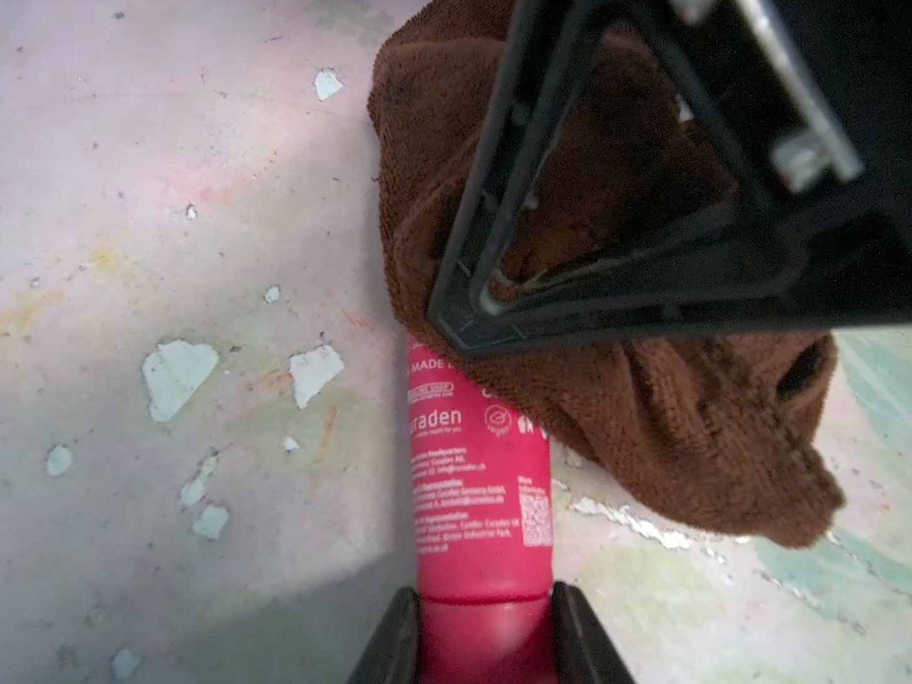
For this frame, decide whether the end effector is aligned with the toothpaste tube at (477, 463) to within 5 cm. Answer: Yep
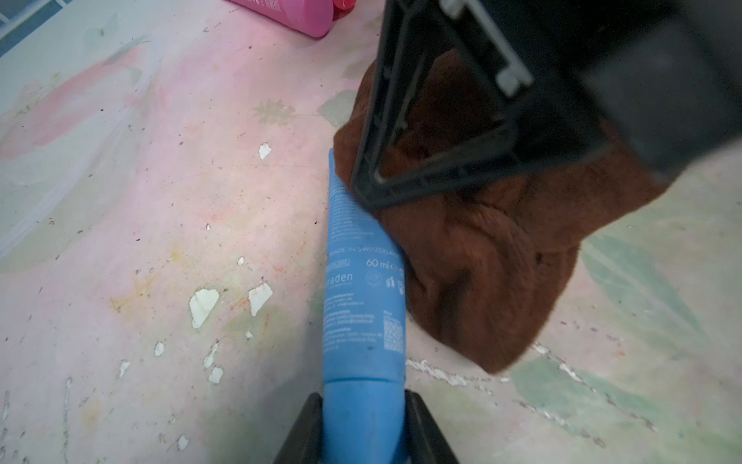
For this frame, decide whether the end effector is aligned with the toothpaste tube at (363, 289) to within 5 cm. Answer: Yep
